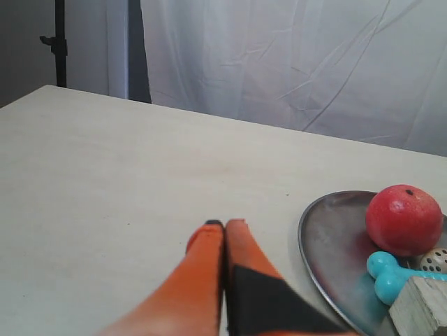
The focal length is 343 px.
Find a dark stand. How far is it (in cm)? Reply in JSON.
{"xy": [60, 42], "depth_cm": 88.6}
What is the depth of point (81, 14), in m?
0.899
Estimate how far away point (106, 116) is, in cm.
64.2
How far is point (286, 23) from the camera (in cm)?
75.2
